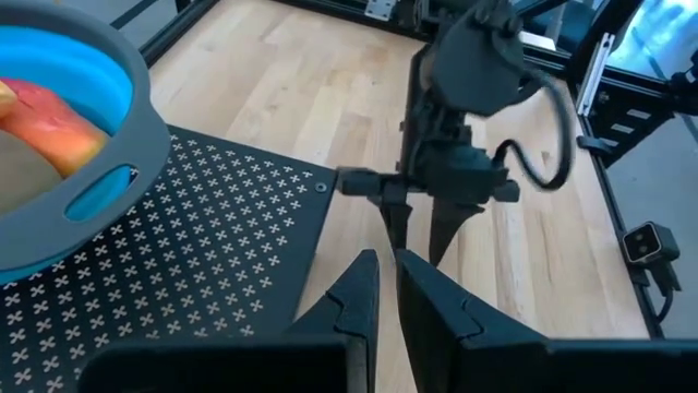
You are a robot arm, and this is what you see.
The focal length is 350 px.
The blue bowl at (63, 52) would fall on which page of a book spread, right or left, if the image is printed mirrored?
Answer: right
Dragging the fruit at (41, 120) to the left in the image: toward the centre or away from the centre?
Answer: away from the centre
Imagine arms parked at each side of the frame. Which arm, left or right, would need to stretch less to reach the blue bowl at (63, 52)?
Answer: left
